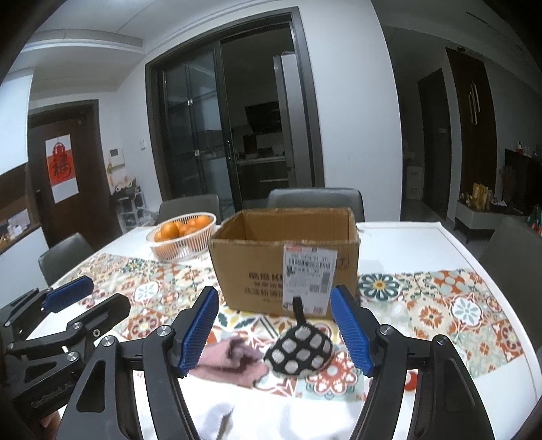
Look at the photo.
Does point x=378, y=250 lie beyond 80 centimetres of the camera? no
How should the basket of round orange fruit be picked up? Hold it by its sides and keep it level so the fruit doesn't roll out.
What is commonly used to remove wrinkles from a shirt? A clothes iron.
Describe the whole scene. Black robot grippers with blue-tipped jaws reach over a white table covered by a patterned cloth with a fringed edge. On the table are an open cardboard box, a basket of fruit and some fabric items. Chairs stand around the table, with tall dark-framed doors and white walls behind.
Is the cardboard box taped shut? No, its top is open.
